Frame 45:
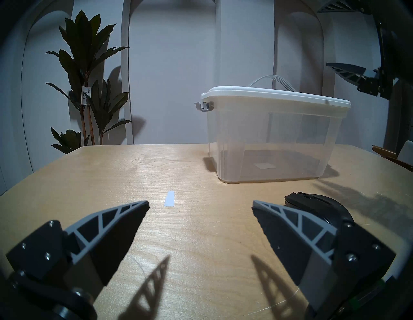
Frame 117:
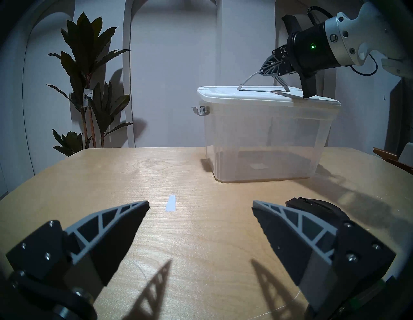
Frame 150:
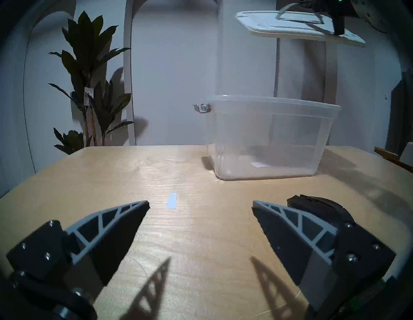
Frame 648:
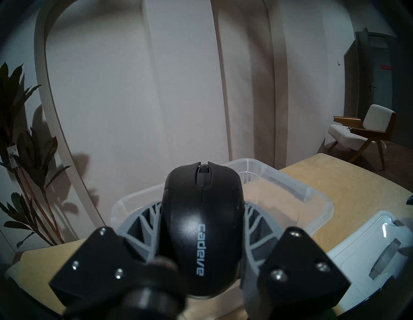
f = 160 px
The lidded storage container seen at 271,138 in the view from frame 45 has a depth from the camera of 27.8 cm.
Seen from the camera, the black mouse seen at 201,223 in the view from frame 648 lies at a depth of 8.9 cm.
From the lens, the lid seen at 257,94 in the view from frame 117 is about 26.3 cm away.
